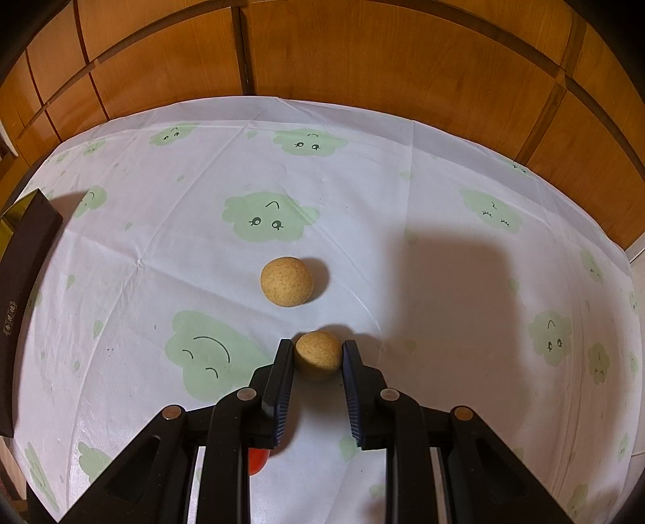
Q1. Jaw opening for the small tan round fruit @ column 285, row 279?
A) 1.2 cm
B) 5.2 cm
C) 2.5 cm
A1. C)

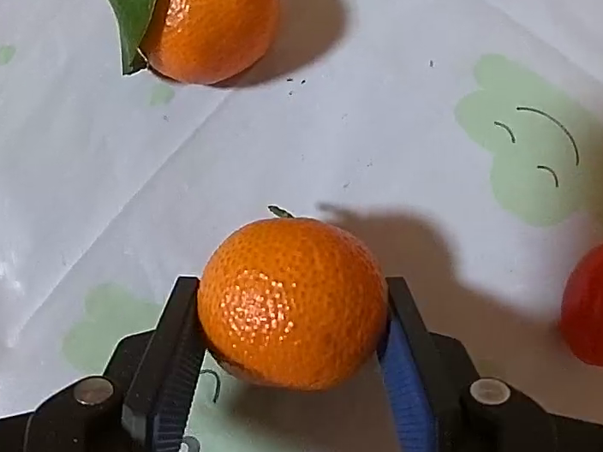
Q2. Jaw opening for the orange @ column 293, row 293?
A) 6.8 cm
B) 3.9 cm
C) 2.2 cm
D) 11.8 cm
A2. B)

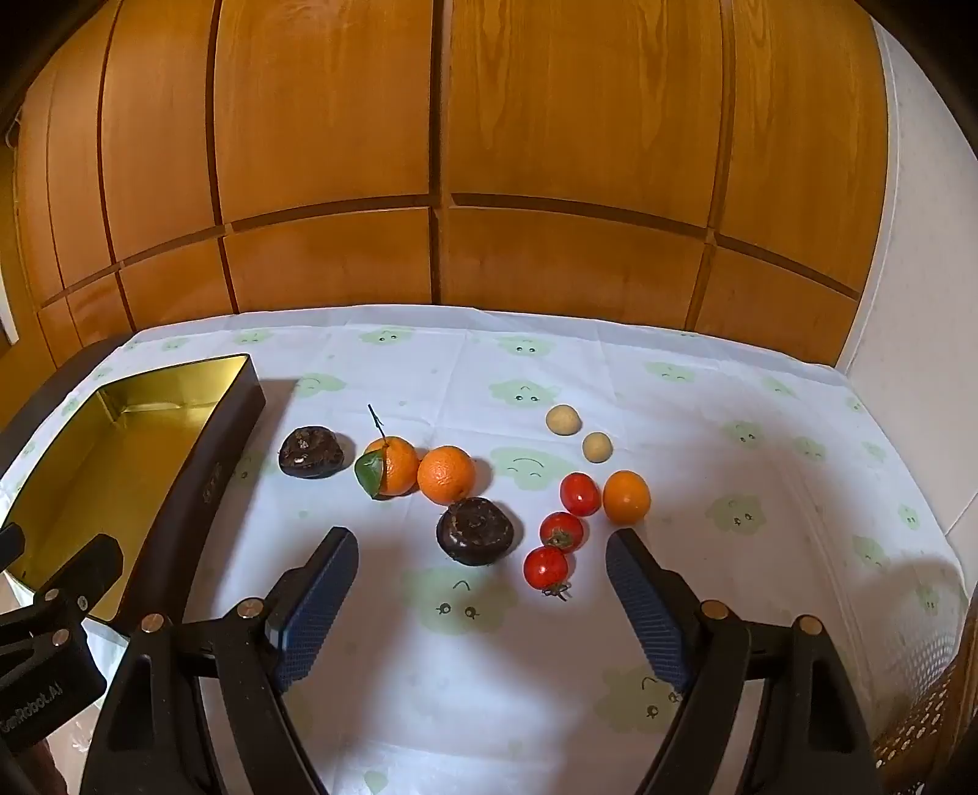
Q3. Jaw opening for the red cherry tomato @ column 579, row 492?
A) 2.5 cm
B) 5.6 cm
A3. A)

